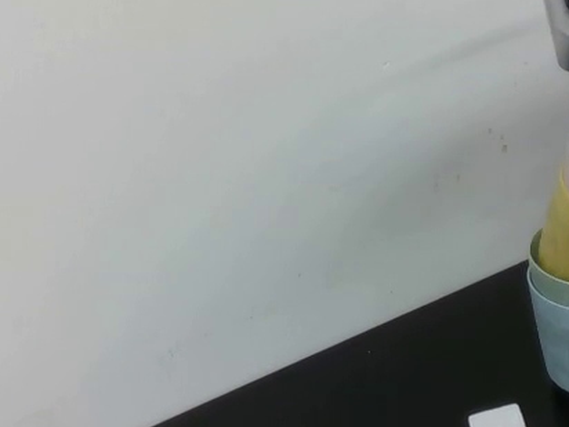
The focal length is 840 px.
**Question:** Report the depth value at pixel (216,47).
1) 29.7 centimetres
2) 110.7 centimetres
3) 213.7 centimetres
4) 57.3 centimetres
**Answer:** 4

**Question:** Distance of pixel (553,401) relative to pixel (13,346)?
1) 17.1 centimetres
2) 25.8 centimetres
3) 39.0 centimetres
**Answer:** 3

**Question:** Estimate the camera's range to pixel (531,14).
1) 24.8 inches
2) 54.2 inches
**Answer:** 1

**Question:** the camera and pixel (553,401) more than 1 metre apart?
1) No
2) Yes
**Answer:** 1

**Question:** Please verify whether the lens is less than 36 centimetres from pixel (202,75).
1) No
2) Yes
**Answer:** 1

